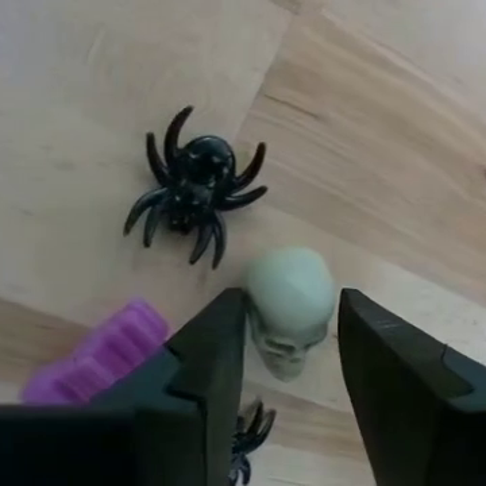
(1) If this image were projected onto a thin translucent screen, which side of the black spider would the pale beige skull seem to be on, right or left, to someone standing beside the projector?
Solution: right
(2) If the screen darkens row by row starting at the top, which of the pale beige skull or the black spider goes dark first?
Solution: the black spider
